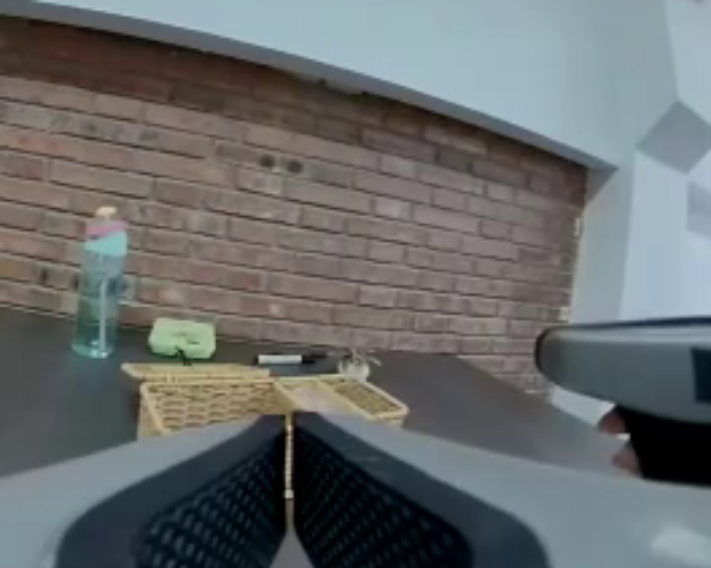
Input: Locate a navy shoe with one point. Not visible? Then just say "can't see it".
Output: can't see it
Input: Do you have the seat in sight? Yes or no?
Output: no
